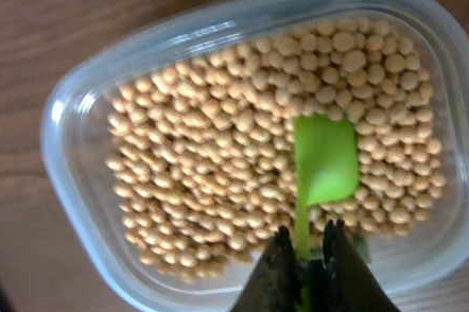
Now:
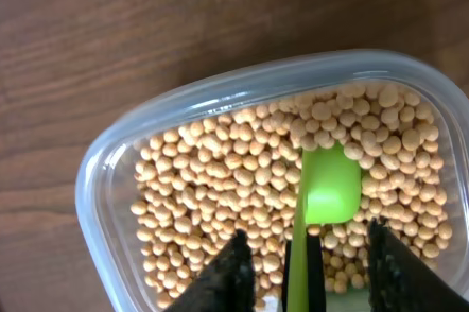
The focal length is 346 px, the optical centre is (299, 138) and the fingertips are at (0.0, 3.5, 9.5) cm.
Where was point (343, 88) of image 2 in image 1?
[329, 23]
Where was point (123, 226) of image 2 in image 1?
[100, 182]
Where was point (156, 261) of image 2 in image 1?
[137, 218]
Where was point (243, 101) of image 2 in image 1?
[219, 37]
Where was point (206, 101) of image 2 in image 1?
[178, 38]
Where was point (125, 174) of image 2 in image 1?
[98, 127]
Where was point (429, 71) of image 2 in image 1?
out of view
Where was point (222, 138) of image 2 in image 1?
[197, 83]
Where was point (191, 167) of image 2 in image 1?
[167, 117]
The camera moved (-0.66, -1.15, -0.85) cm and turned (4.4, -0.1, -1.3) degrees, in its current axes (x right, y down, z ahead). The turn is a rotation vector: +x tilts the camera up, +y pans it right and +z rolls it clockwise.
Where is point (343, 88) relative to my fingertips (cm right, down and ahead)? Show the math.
Match in image 1: (329, 23)
Lens distortion: small
With the camera's turn undone = (329, 23) rotated by (-4.4, 0.1, 1.3) degrees = (331, 53)
Shift in y = 53 - 88 = -35 px
Pixels from centre = 53 - 138 = -85 px
Depth = (focal length × move down - pixels from centre × move ahead) / shift = (346 × (-1.15) - (-85) × (-0.85)) / (-35) = (-397.9 - 72.25) / (-35) = -470.15 / (-35) = 13.4 cm
Right of the camera = (x - centre x) × depth / focal length = (343 - 299) × 13.4 / 346 = 1.7 cm
Down from the camera = (y - centre y) × depth / focal length = (88 - 138) × 13.4 / 346 = -1.9 cm
Offset = (right, down, depth) - fingertips = (1.7, -1.9, 13.4) - (0.0, 3.5, 9.5) = (1.7, -5.4, 3.9) cm
If I closed now, would that point be between the fingertips? no
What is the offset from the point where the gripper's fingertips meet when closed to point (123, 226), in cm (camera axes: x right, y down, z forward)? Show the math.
Match in image 1: (100, 182)
Lens distortion: small
With the camera's turn undone = (100, 182) rotated by (-4.4, 0.1, 1.3) degrees = (97, 205)
Shift in x = 97 - 123 = -26 px
Pixels from centre = 97 - 299 = -202 px
Depth = (focal length × move right - pixels from centre × move ahead) / shift = (346 × (-0.66) - (-202) × (-0.85)) / (-26) = (-228.36 - 171.7) / (-26) = -400.06 / (-26) = 15.4 cm
Right of the camera = (x - centre x) × depth / focal length = (123 - 299) × 15.4 / 346 = -7.8 cm
Down from the camera = (y - centre y) × depth / focal length = (226 - 138) × 15.4 / 346 = 3.9 cm
Offset = (right, down, depth) - fingertips = (-7.8, 3.9, 15.4) - (0.0, 3.5, 9.5) = (-7.8, 0.4, 5.9) cm
If I closed now, would that point be between the fingertips? no
